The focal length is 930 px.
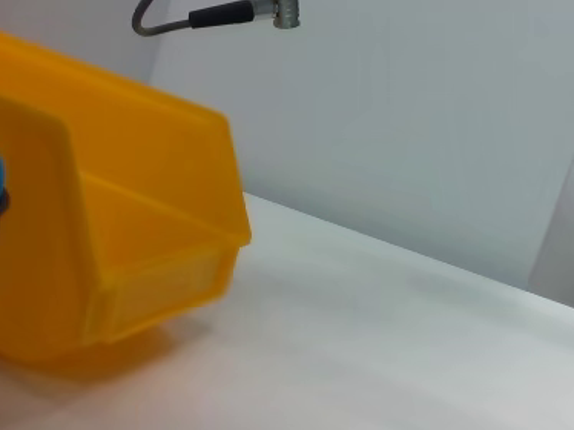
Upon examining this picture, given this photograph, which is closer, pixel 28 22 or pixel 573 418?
pixel 573 418

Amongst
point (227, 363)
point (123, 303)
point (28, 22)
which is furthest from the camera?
point (28, 22)

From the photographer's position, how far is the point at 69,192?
0.399 meters

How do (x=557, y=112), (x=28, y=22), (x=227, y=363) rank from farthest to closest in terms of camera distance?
(x=557, y=112) > (x=28, y=22) > (x=227, y=363)

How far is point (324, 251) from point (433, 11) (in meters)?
0.243

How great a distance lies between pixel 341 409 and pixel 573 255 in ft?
7.012

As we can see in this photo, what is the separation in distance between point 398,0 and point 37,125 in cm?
50.3

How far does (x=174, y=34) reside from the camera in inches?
35.28

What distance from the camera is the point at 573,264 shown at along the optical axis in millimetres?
2491

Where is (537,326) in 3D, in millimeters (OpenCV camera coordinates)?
(192, 85, 714)

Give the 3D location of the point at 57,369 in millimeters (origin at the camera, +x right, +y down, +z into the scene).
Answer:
(-107, 72, 447)

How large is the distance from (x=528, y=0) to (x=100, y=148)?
0.434 metres

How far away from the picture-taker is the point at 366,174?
2.841ft

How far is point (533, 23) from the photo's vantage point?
802 millimetres

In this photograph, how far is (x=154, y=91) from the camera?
1.743 ft

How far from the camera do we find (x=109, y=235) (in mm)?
541

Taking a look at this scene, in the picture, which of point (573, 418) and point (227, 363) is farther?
point (573, 418)

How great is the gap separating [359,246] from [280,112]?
6.47 inches

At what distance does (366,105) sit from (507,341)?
28.3 cm

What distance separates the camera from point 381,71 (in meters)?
0.846

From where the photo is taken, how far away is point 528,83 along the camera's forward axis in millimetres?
812

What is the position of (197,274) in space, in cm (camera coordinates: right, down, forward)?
(-4.6, 3.0, 48.0)

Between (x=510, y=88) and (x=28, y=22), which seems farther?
(x=510, y=88)
